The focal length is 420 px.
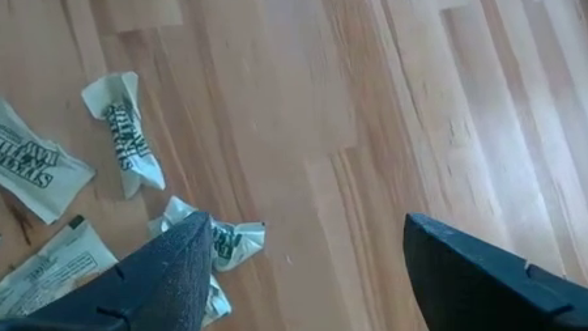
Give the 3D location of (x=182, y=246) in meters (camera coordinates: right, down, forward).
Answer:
(-0.022, 0.016, 0.083)

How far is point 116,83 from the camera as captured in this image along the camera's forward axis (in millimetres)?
191

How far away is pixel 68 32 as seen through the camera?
0.196 m

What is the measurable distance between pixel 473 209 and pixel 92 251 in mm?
232

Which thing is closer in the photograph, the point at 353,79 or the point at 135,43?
the point at 135,43

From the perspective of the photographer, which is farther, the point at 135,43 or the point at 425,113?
the point at 425,113

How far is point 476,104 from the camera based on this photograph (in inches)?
11.84

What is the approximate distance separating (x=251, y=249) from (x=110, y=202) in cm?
7.2

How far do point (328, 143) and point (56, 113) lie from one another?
14.2cm

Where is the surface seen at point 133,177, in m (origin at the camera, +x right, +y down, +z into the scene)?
(-0.073, 0.005, 0.189)

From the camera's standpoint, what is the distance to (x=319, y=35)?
0.254 metres

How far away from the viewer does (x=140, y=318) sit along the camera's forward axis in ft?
0.202

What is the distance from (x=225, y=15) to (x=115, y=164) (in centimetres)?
10.0

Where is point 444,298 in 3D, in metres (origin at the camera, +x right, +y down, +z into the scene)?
(0.031, 0.027, 0.088)

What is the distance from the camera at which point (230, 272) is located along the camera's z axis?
0.703 feet

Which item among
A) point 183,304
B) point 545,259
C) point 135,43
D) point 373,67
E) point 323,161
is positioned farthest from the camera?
point 545,259

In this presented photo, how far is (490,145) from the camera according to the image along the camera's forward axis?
0.301m

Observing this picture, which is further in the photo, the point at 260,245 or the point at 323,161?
the point at 323,161

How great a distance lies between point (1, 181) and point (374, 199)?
0.190 metres

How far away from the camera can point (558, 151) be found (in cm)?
33.0

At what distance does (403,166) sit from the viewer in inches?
10.54

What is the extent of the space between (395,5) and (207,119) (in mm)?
152

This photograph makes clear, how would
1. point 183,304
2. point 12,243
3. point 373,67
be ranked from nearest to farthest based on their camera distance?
point 183,304
point 12,243
point 373,67
